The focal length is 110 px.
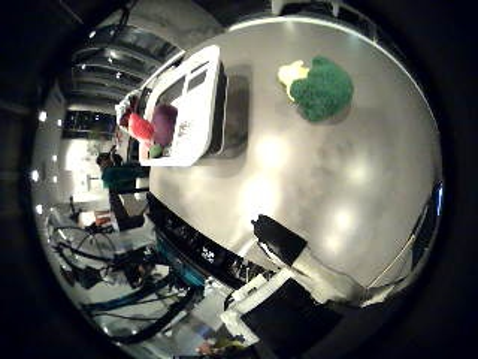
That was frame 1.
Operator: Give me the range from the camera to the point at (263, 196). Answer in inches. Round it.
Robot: 10
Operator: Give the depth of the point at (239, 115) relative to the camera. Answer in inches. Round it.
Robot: 11
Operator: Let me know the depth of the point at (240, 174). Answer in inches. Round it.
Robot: 11
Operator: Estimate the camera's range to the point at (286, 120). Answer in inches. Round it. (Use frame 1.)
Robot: 9
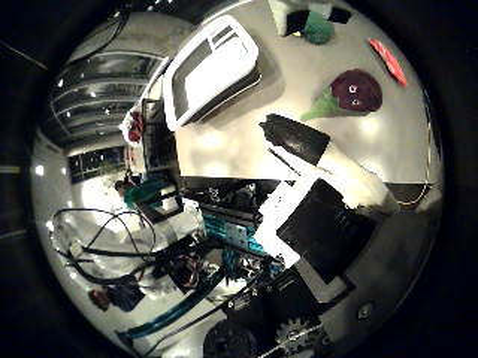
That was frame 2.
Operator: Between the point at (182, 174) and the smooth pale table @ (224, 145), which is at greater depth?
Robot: point at (182, 174)
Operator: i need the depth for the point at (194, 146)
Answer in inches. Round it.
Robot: 19
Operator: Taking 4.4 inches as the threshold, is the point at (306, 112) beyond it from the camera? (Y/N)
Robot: Y.
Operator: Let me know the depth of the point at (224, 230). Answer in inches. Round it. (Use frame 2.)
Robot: 15
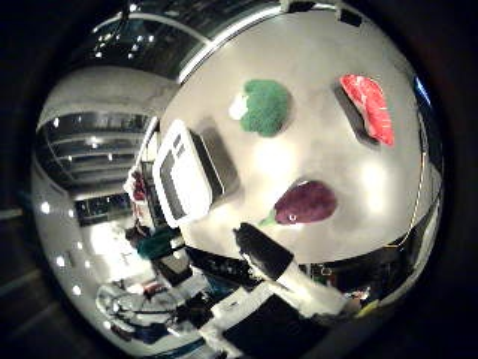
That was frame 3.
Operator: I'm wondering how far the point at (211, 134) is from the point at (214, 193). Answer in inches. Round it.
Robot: 9
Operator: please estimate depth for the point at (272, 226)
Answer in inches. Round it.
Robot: 12
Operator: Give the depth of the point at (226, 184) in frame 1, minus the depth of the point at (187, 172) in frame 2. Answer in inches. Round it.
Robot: -10
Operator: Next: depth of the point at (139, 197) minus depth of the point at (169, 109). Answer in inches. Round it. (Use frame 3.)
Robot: 25
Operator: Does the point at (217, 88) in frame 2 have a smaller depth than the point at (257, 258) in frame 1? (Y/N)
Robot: Y.
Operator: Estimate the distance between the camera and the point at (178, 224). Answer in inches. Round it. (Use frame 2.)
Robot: 15
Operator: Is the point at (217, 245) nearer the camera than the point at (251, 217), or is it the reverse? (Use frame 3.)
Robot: point at (251, 217)
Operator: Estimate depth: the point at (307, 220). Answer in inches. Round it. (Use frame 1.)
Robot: 8
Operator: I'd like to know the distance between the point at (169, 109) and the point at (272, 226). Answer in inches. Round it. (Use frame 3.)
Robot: 34
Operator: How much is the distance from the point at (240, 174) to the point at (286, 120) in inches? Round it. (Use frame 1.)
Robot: 7
